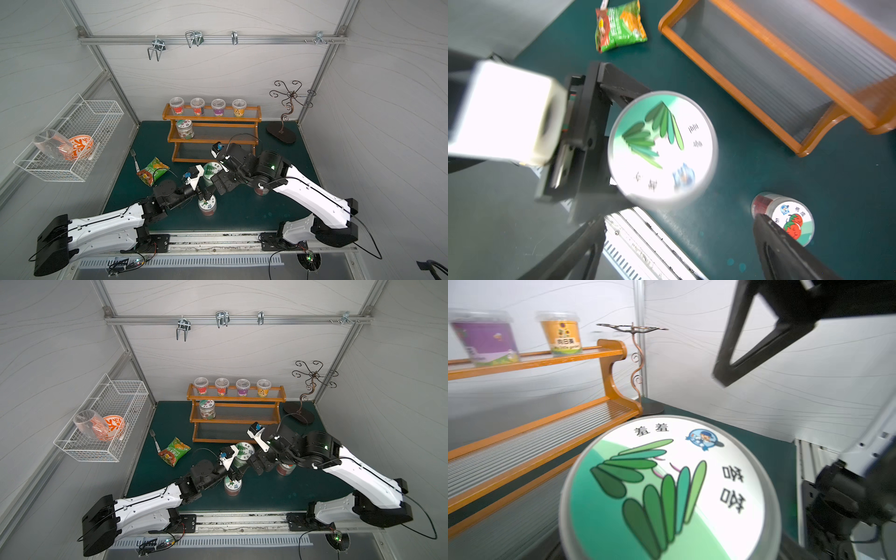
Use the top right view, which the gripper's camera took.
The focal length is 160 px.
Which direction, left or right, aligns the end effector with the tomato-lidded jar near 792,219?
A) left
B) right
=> B
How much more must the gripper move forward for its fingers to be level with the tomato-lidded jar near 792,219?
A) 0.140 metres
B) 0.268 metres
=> A
